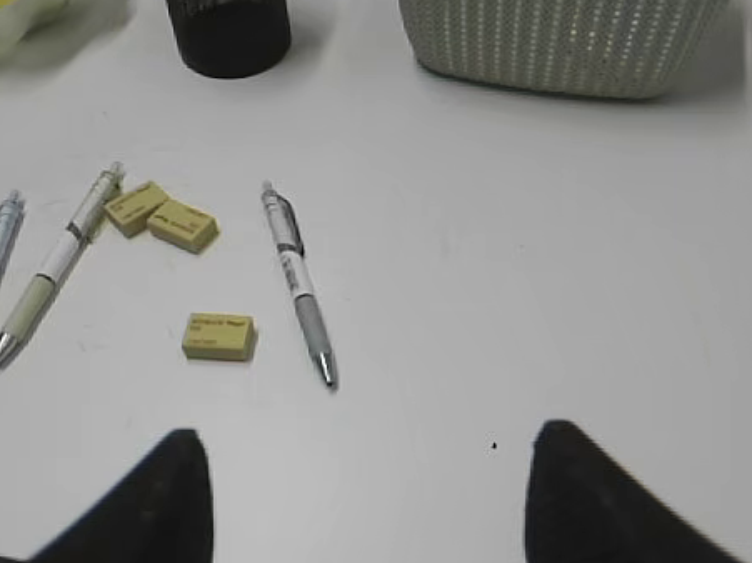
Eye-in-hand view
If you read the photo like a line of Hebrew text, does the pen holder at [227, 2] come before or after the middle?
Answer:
after
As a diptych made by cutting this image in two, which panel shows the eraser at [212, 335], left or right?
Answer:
left
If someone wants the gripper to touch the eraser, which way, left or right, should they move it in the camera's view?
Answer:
left
